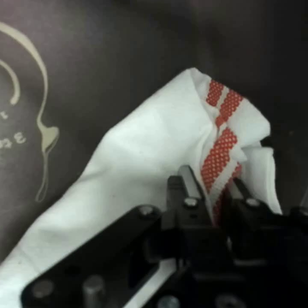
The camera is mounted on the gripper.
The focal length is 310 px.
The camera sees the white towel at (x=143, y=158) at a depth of 162 mm.
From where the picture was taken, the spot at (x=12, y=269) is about 150 mm away.
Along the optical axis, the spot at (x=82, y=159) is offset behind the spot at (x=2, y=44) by 26 mm.
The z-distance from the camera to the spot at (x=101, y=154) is 162 mm.
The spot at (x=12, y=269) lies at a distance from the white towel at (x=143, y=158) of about 84 mm.
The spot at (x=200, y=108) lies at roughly 159 mm from the camera.
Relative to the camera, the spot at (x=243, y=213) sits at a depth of 126 mm.
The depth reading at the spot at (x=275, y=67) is 163 mm.
